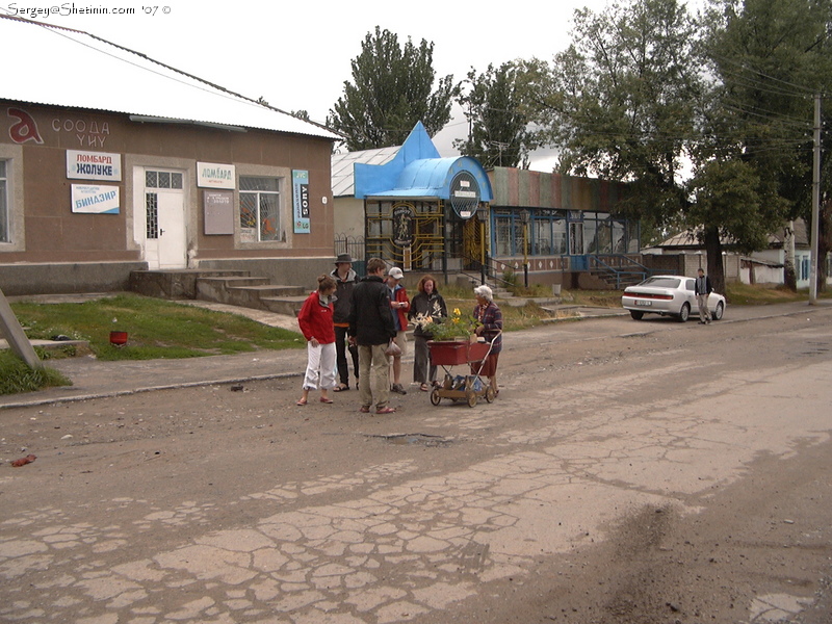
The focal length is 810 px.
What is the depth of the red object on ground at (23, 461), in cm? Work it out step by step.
Opposite edges: (11, 466), (36, 456)
Real span ≈ 25.0 cm
Span in pixels = sqrt((36 - 11)^2 + (466 - 456)^2) = 27 px
Depth = focal length * real span / span in pixels = 810 * 25.0 / 27 = 750.0 cm
